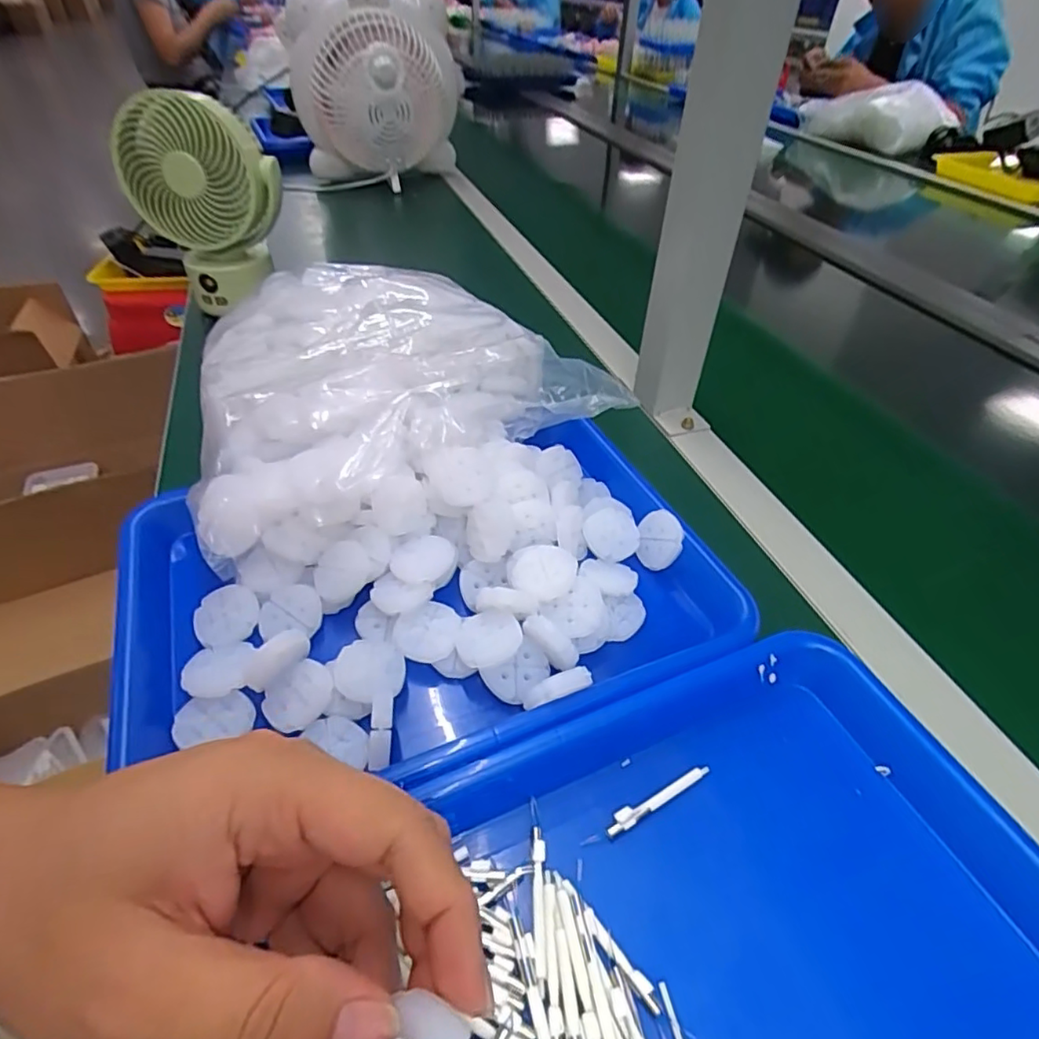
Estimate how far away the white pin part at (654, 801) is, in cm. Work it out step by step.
Edge pixels: (606, 834), (707, 766)
Physical size ≈ 5.7 cm
Size in pixels = √((707 - 606)² + (834 - 766)²) = 122 px
Focal length ≈ 590 px
Distance = focal length × physical size / size in pixels = 590 × 5.7 / 122 = 27.6 cm
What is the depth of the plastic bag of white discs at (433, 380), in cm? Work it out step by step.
Edge pixels: (204, 559), (619, 382)
Physical size ≈ 34.8 cm
Size in pixels = √((619 - 204)² + (559 - 382)²) = 451 px
Distance = focal length × physical size / size in pixels = 590 × 34.8 / 451 = 45.5 cm
